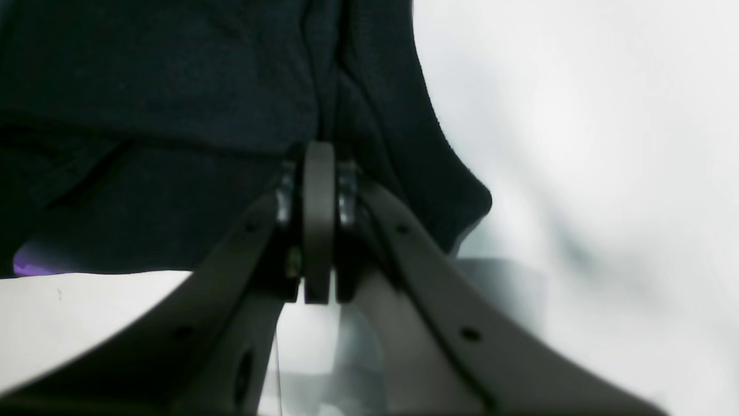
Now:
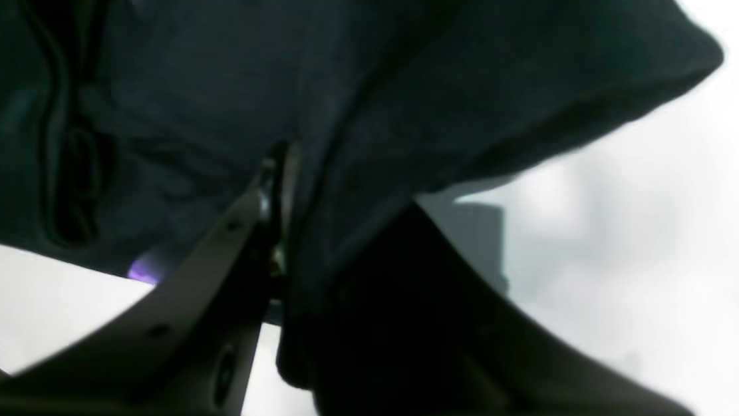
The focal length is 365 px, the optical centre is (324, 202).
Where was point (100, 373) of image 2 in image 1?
on the gripper
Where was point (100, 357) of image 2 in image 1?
on the gripper
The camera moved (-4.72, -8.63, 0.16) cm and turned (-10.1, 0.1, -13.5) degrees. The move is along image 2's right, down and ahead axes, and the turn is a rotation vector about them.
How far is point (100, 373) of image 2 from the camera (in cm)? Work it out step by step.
Same point in image 1: it moves with the camera, so can't triangulate
Depth ≈ 4.8 cm
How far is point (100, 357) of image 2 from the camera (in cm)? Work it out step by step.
Same point in image 1: it moves with the camera, so can't triangulate
Depth ≈ 5.1 cm
